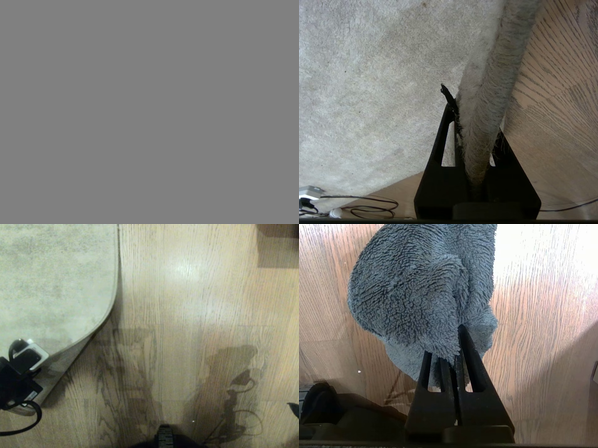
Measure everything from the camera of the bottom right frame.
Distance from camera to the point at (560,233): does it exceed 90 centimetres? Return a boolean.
false
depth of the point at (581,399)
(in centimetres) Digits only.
59.6
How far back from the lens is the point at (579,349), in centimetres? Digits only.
52.7
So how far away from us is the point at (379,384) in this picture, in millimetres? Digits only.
517
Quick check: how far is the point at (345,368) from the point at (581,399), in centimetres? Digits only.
65.6
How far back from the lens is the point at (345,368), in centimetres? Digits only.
49.3
